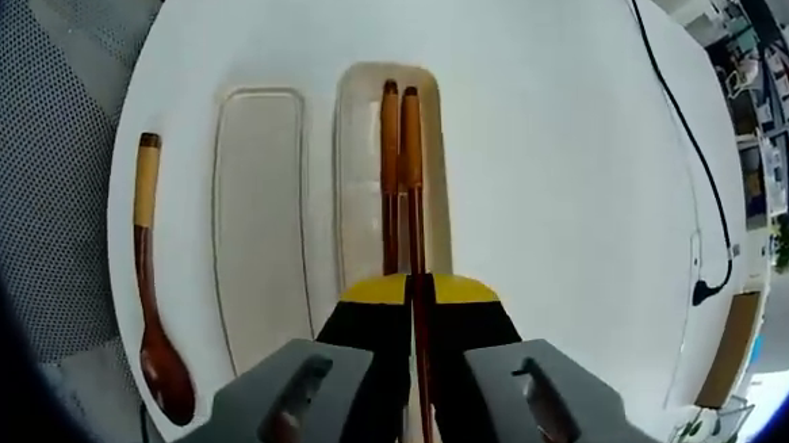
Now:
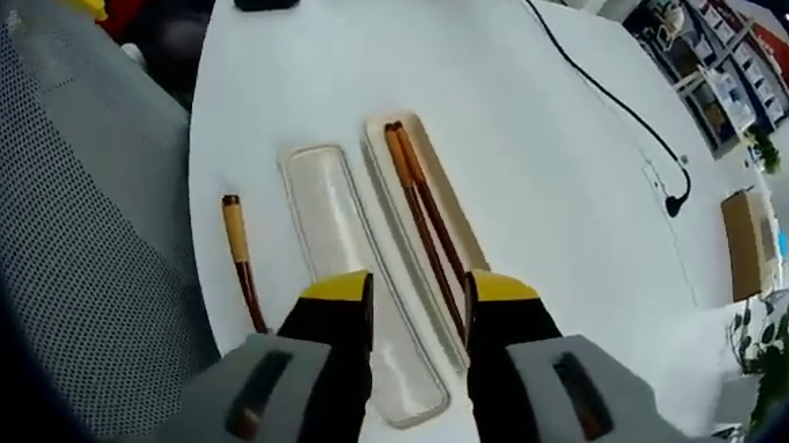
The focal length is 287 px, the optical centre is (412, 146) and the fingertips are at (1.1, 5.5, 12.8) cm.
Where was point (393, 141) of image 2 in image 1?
[391, 107]
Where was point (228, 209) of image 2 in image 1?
[143, 151]
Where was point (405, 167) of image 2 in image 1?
[397, 145]
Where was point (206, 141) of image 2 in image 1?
[157, 53]
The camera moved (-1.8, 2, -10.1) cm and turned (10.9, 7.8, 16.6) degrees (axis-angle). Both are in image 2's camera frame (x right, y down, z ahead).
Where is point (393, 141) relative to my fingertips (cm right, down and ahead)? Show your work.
In image 1: (391, 107)
Lens distortion: small
Without the rotation = (391, 107) rotated by (-10.9, -7.8, -16.6) degrees = (349, 174)
Disparity in x = 349 - 393 = -44 px
Pixels from centre = 349 - 412 = -63 px
Depth = (focal length * move right - pixels from centre * move ahead) / disparity = (287 * (-1.8) - (-63) * (-10.1)) / (-44) = (-516.6 - 636.3) / (-44) = -1152.9 / (-44) = 26.2 cm
Right of the camera = (x - centre x) * depth / focal length = (393 - 412) * 26.2 / 287 = -1.7 cm
Down from the camera = (y - centre y) * depth / focal length = (141 - 146) * 26.2 / 287 = -0.5 cm
From the fingertips = (right, down, depth) - fingertips = (-1.7, -0.5, 26.2) - (1.1, 5.5, 12.8) = (-2.8, -6.0, 13.4) cm
Between the fingers? no
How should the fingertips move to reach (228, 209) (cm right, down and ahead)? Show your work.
In image 1: (143, 151)
Lens distortion: too large to triangulate
Depth by eye ≈ 18.6 cm
Right of the camera ≈ -14.3 cm
Down from the camera ≈ 4.9 cm
From the fingertips = (right, down, depth) - fingertips = (-14.3, 4.9, 18.6) - (1.1, 5.5, 12.8) = (-15.4, -0.6, 5.8) cm
Between the fingers? no
